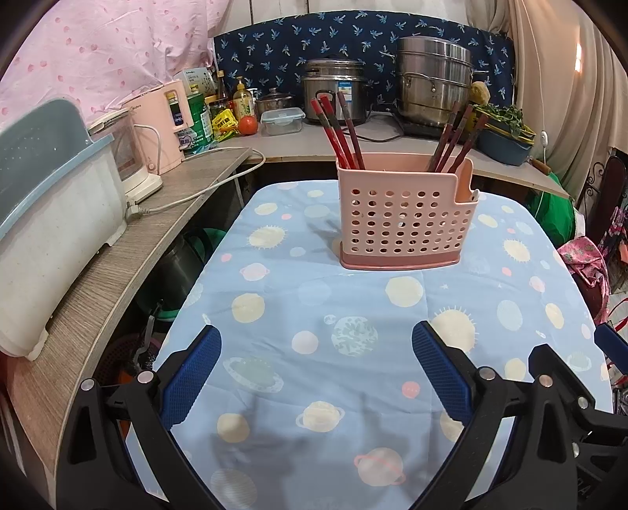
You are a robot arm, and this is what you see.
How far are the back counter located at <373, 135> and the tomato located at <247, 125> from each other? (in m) About 0.441 m apart.
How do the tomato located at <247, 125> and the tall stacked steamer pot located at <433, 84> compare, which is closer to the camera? The tall stacked steamer pot.
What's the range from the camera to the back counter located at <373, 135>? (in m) The camera is 0.694 m from the back counter located at <373, 135>.
